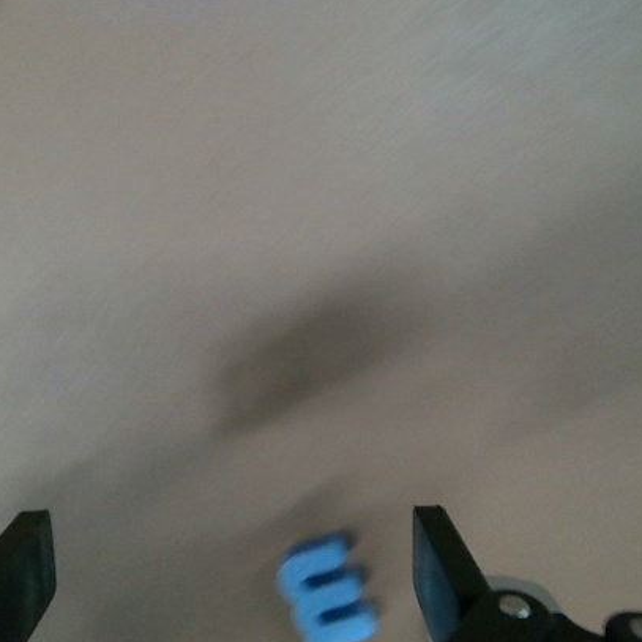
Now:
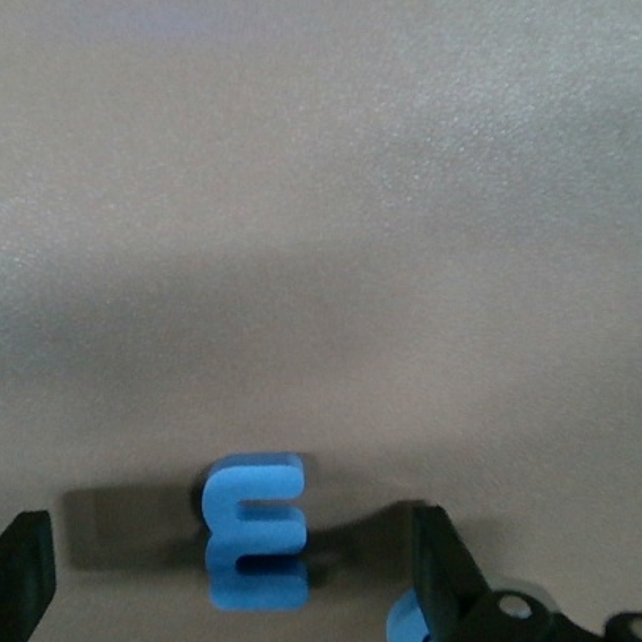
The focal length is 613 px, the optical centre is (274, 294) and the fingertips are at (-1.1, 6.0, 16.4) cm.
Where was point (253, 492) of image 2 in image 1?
[315, 565]
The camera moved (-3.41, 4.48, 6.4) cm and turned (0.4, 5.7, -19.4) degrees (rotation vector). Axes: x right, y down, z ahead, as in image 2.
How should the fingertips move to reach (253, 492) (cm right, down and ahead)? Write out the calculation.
Match in image 1: (315, 565)
Lens distortion: small
Corrected for the turn = (315, 565) rotated by (-0.4, -5.7, 19.4) degrees = (161, 560)
Shift in x = 161 - 253 = -92 px
Pixels from centre = 161 - 274 = -113 px
Depth = (focal length × move right - pixels from centre × move ahead) / shift = (613 × (-3.41) - (-113) × 6.4) / (-92) = (-2090.33 - (-723.2)) / (-92) = -1367.13 / (-92) = 14.9 cm
Right of the camera = (x - centre x) × depth / focal length = (253 - 274) × 14.9 / 613 = -0.5 cm
Down from the camera = (y - centre y) × depth / focal length = (492 - 294) × 14.9 / 613 = 4.8 cm
From the fingertips = (right, down, depth) - fingertips = (-0.5, 4.8, 14.9) - (-1.1, 6.0, 16.4) = (0.6, -1.2, -1.5) cm
If I closed now, would that point be between the fingertips? maybe
